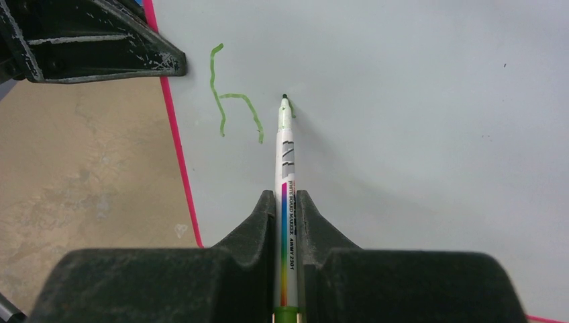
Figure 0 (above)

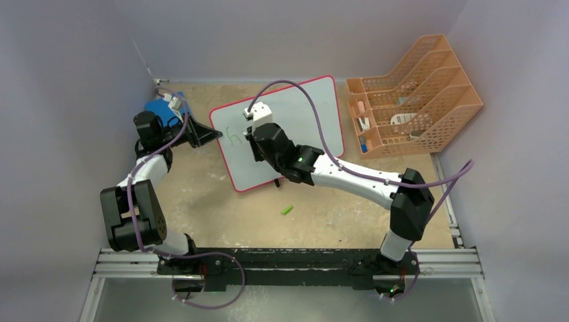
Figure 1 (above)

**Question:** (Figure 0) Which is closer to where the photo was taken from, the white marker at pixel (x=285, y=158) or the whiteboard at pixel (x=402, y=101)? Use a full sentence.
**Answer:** Between the white marker at pixel (x=285, y=158) and the whiteboard at pixel (x=402, y=101), the one more in the foreground is the white marker.

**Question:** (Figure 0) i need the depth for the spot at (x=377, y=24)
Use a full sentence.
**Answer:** The scene depth at the spot at (x=377, y=24) is 16.1 cm.

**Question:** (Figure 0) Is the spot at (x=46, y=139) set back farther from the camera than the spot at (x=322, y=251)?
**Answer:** yes

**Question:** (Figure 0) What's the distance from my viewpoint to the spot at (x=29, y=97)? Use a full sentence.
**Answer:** The spot at (x=29, y=97) is at a depth of 41.3 cm.

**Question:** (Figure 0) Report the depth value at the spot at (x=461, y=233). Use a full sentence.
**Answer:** The camera sees the spot at (x=461, y=233) at a depth of 24.5 cm.

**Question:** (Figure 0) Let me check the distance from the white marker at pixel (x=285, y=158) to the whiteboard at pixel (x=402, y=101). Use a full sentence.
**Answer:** The estimated distance from the whiteboard at pixel (x=402, y=101) to the white marker at pixel (x=285, y=158) is 9.2 cm.

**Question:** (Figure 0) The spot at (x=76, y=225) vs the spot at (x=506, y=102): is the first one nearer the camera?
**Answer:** no

